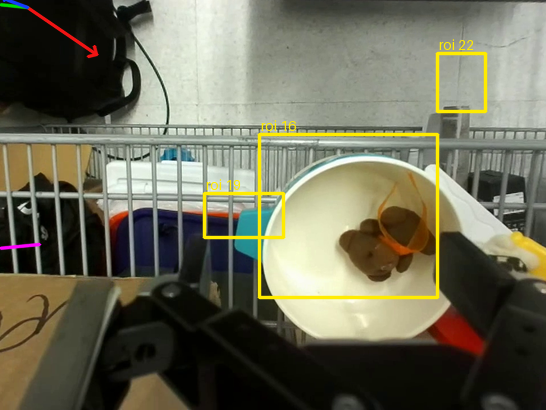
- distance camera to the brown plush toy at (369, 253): 29.2cm.
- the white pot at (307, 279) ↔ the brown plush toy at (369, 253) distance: 4.6cm.
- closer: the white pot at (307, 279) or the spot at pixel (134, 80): The white pot at (307, 279).
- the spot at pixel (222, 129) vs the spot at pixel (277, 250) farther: The spot at pixel (222, 129).
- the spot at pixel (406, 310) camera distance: 28.0cm.
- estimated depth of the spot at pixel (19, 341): 22.8cm.
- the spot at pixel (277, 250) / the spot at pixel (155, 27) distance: 88.3cm.
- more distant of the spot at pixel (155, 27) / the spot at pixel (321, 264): The spot at pixel (155, 27).
